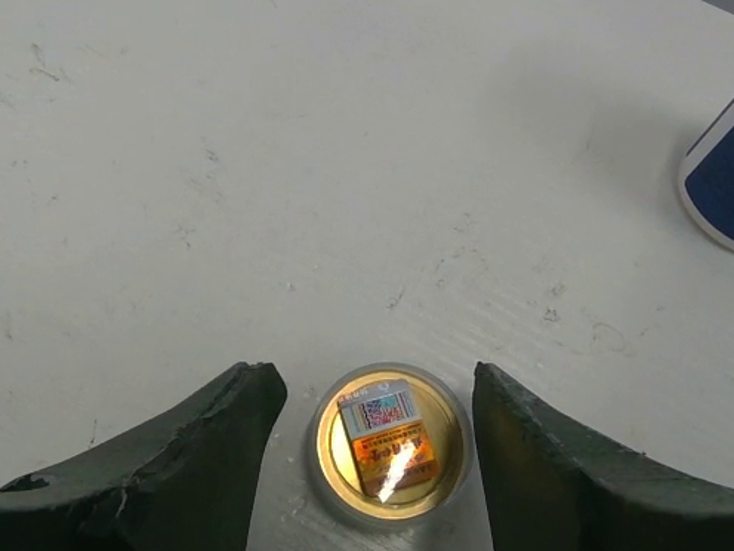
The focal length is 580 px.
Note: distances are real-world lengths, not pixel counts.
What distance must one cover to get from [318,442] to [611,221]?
0.396 feet

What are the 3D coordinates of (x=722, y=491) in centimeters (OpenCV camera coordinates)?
(4.4, 2.7, 6.9)

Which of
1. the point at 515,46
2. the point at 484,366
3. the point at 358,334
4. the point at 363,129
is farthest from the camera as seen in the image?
the point at 515,46

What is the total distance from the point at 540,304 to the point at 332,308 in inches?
2.45

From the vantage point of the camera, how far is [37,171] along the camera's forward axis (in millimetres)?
176

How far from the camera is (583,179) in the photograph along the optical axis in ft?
0.65

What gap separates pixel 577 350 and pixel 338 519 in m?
0.08

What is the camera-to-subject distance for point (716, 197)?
183 millimetres

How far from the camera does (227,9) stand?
0.22 m

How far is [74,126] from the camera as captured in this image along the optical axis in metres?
0.19

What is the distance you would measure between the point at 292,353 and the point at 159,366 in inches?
1.37

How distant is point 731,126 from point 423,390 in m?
0.12

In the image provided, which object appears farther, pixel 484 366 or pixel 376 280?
pixel 376 280

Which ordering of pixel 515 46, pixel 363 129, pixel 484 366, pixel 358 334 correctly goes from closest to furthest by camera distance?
pixel 484 366 < pixel 358 334 < pixel 363 129 < pixel 515 46

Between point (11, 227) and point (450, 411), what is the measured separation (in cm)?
13.4

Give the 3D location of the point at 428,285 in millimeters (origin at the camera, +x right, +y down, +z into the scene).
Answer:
(18, 3, 172)

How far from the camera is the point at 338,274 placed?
170 millimetres

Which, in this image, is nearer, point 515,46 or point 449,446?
point 449,446

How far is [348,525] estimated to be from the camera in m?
0.14

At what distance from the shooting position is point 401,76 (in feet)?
0.70

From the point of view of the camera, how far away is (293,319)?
162 millimetres

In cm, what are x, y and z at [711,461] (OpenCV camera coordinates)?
(9.4, 5.1, 15.4)

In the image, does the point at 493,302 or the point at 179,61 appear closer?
the point at 493,302
